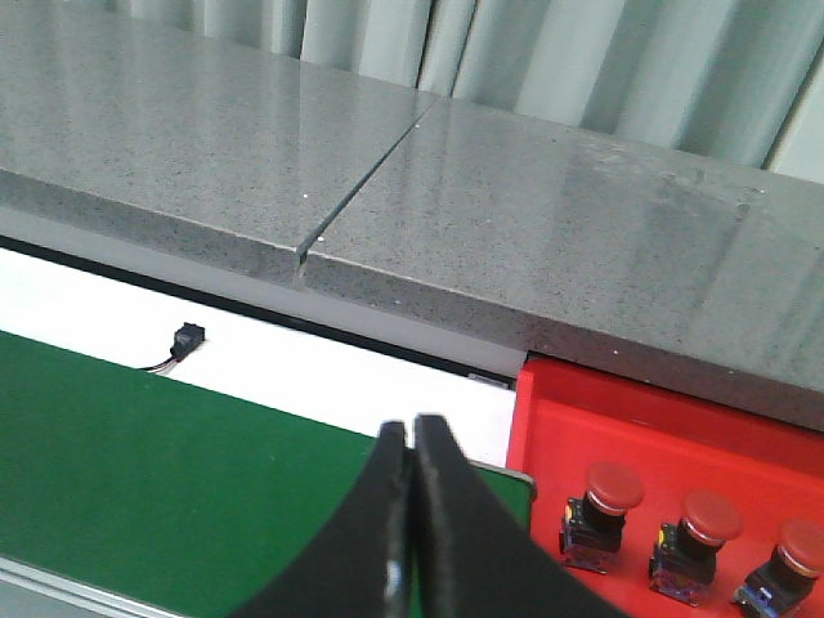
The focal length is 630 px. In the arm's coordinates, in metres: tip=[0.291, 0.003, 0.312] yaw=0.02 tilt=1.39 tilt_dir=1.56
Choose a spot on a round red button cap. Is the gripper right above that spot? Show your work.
Round red button cap: pixel (613, 483)
Going straight down, the gripper lands: below the image
Offset right in the image: about 0.160 m
Offset up in the image: about 0.213 m
Image right, in the arm's axes = (cos(yaw), sin(yaw)) = (cos(0.02), sin(0.02)) = (1.000, 0.020)
Image up, in the arm's axes = (-sin(yaw), cos(yaw)) = (-0.020, 1.000)
Move = offset right * image right + offset up * image up = 0.160 * (1.000, 0.020) + 0.213 * (-0.020, 1.000) = (0.156, 0.216) m
Goal = tip + move = (0.291, 0.003) + (0.156, 0.216) = (0.447, 0.219) m
Length of the move = sqrt(0.156^2 + 0.216^2) = 0.266 m
Lined up (within 0.02 m)? 0.266 >= 0.02, so no
